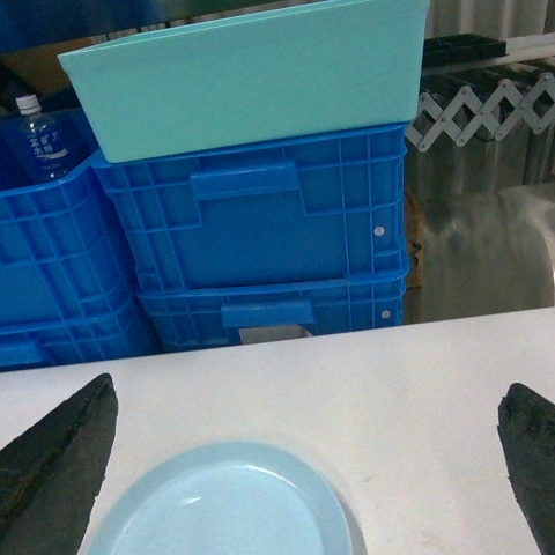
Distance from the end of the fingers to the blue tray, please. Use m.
0.295 meters

